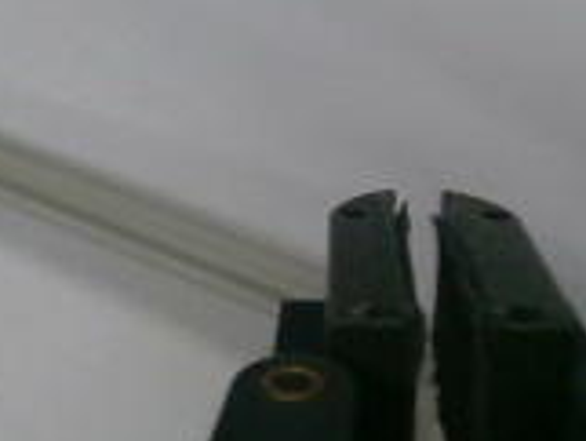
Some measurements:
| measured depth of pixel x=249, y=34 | 18.0 centimeters |
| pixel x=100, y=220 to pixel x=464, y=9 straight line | 9.3 centimeters |
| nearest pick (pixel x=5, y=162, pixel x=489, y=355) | Pixel x=489, y=355 |
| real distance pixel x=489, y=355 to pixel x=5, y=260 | 11.9 centimeters |
